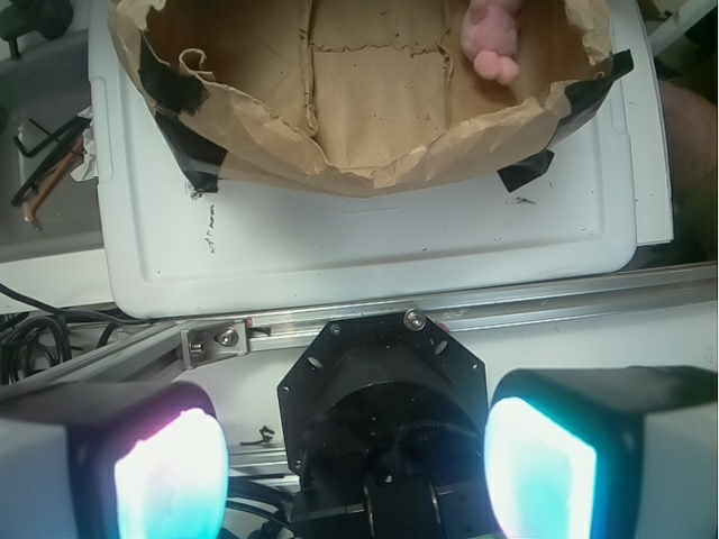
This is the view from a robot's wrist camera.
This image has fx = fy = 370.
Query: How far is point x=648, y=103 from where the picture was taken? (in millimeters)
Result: 282 mm.
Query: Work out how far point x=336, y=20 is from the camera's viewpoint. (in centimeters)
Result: Somewhere near 27.5 cm.
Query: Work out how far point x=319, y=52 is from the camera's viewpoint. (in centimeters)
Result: I'd say 27.5 cm.
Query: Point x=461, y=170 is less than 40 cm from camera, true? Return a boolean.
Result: True
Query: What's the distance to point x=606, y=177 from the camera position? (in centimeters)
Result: Somewhere near 28.2 cm.
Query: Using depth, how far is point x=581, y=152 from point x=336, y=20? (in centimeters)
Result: Around 21.7 cm, point to point.
